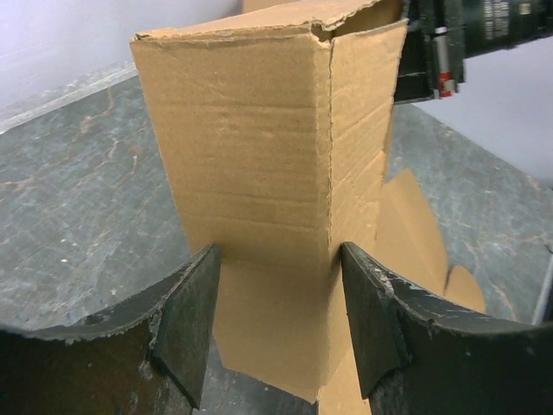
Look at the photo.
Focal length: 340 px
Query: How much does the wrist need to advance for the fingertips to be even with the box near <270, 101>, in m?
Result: 0.012 meters.
